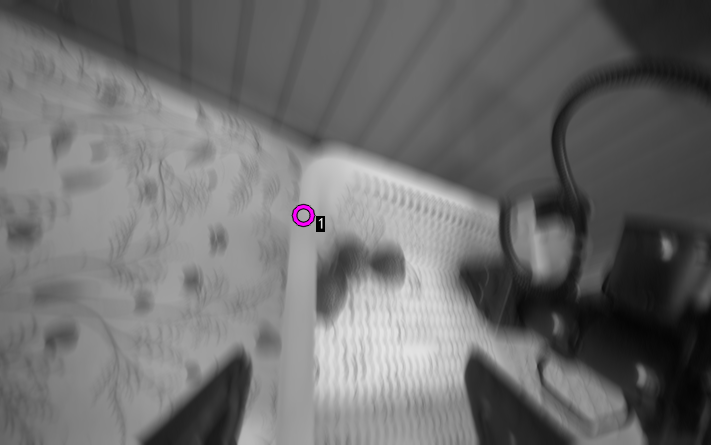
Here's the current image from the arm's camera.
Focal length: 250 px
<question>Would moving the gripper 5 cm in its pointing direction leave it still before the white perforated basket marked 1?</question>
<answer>Yes</answer>
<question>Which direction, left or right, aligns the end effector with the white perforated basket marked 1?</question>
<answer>Left</answer>
